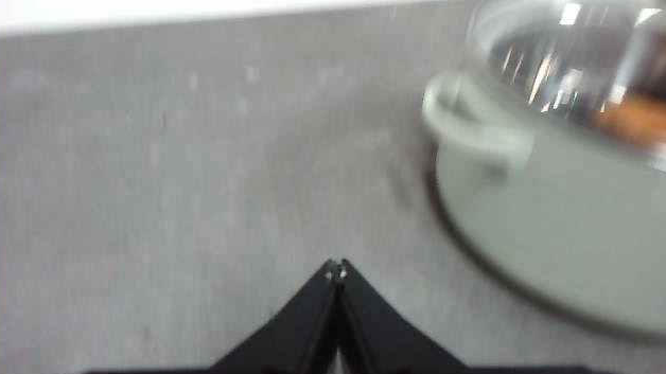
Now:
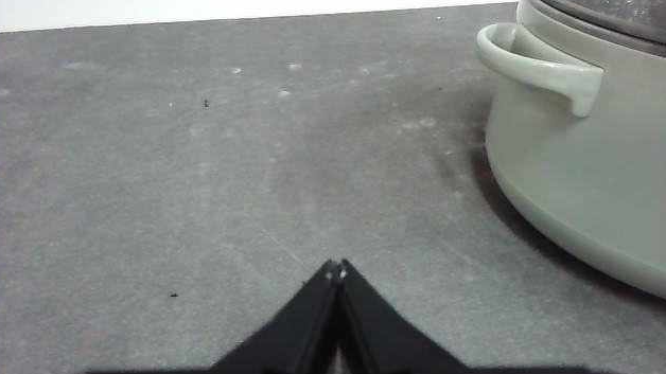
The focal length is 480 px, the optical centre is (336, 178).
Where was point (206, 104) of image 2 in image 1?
[164, 119]
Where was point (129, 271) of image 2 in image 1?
[100, 309]
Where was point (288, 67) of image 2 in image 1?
[246, 75]
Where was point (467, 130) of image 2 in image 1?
[420, 144]
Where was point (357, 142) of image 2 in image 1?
[317, 160]
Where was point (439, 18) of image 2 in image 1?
[394, 17]
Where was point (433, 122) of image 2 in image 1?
[389, 136]
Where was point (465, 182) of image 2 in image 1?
[418, 202]
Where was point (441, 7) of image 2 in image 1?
[396, 5]
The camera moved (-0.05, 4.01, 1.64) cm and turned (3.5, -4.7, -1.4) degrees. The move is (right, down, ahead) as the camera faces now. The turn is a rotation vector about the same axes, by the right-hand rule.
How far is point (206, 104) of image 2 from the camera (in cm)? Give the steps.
Same point in image 1: (164, 119)
Lens distortion: small
Without the rotation = (164, 119) rotated by (-3.5, 4.7, 1.4) degrees = (209, 146)
Parallax in y = 146 - 104 = 42 px
Pixels from centre = 146 - 178 = -32 px
Depth = (focal length * move down - pixels from centre * move ahead) / parallax = (480 * 4.01 - (-32) * 1.64) / 42 = (1924.8 - (-52.48)) / 42 = 1977.28 / 42 = 47.1 cm
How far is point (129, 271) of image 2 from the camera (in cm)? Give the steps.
Same point in image 1: (100, 309)
Lens distortion: small
Without the rotation = (100, 309) rotated by (-3.5, 4.7, 1.4) degrees = (140, 330)
Parallax in y = 330 - 271 = 59 px
Pixels from centre = 330 - 178 = 152 px
Depth = (focal length * move down - pixels from centre * move ahead) / parallax = (480 * 4.01 - 152 * 1.64) / 59 = (1924.8 - 249.28) / 59 = 1675.52 / 59 = 28.4 cm
